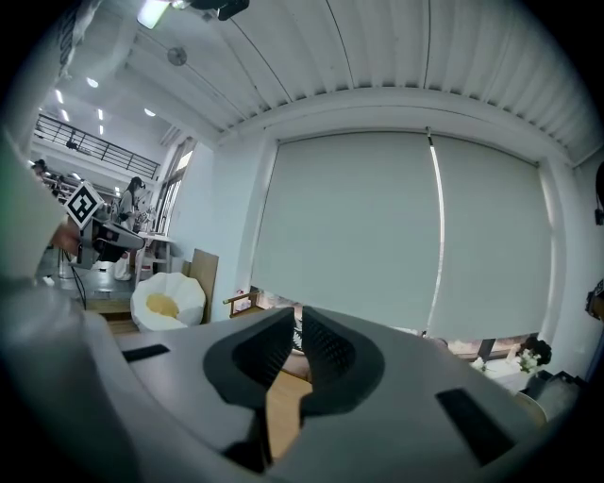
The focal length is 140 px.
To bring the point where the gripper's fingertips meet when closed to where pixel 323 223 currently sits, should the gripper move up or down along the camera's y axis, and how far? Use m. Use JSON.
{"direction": "up", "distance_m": 0.183}

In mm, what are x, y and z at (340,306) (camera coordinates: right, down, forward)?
(334, 568, 1085)

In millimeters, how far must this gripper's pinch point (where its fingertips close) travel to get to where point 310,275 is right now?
1161

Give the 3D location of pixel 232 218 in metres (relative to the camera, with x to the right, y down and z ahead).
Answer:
(-0.749, -0.215, 1.491)

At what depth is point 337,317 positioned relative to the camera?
8.5 centimetres

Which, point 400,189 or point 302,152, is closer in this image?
point 400,189

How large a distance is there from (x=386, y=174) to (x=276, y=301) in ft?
5.272

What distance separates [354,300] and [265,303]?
92.6cm

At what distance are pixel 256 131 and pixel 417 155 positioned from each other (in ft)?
6.132

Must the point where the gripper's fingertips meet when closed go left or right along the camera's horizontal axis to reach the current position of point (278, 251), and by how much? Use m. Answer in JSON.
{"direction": "left", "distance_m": 0.202}

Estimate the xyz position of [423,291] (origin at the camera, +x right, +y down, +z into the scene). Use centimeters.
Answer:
(93.4, 41.2, 83.6)

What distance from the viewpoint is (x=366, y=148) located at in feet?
3.793

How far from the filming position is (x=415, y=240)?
0.914 meters

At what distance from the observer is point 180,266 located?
1784mm

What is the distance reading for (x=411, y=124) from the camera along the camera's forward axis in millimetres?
928

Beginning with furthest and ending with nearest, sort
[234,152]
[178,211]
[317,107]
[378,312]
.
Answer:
[178,211] → [234,152] → [317,107] → [378,312]

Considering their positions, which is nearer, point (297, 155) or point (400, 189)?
point (400, 189)

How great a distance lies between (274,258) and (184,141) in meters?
6.524

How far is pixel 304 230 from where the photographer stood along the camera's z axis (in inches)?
51.62

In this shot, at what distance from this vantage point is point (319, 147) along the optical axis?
4.485 ft

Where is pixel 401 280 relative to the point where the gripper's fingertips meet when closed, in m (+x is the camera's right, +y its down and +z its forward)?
(0.779, 0.274, 0.813)

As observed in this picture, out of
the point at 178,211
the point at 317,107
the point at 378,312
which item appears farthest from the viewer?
the point at 178,211

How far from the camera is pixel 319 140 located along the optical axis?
54.41 inches

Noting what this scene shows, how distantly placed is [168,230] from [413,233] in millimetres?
4007

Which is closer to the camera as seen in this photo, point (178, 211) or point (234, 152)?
point (234, 152)

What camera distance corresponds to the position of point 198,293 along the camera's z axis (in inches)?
55.42

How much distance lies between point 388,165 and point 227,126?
2.270 meters
